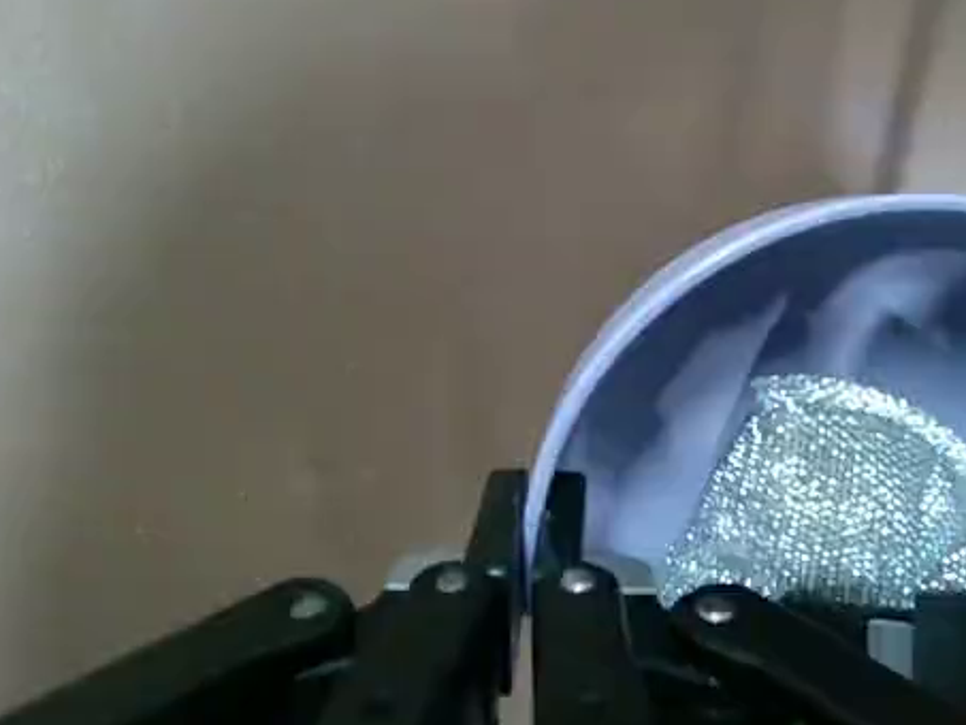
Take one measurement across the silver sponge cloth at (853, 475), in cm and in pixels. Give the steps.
Actual span ~ 4.6 cm
Edge pixels: (851, 601), (855, 384)
Apparent span = sqrt((855 - 851)**2 + (601 - 384)**2) = 217 px
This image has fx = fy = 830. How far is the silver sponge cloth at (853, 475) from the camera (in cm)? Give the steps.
Distance = focal length * actual span / apparent span = 830 * 4.6 / 217 = 17.6 cm
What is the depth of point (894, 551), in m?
0.171
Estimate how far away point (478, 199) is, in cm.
18.2
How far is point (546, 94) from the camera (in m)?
0.179
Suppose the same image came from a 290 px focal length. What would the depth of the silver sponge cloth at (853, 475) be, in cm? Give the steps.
Distance = focal length * actual span / apparent span = 290 * 4.6 / 217 = 6.1 cm
